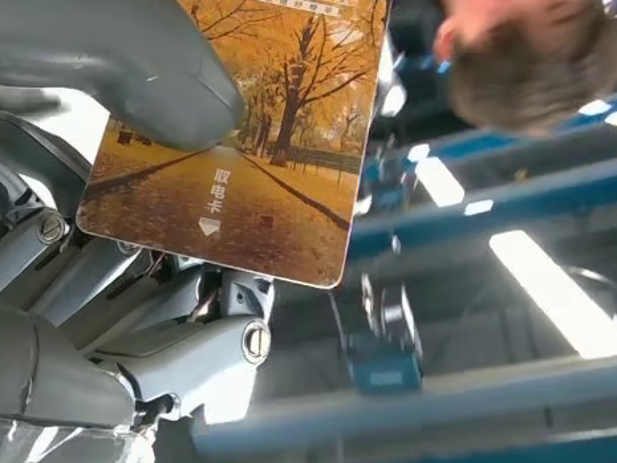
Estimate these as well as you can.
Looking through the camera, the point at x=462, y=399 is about 2.30 meters away.
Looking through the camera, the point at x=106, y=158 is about 0.12 meters away.
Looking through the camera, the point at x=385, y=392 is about 2.26 meters away.
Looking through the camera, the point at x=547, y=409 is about 2.31 meters away.
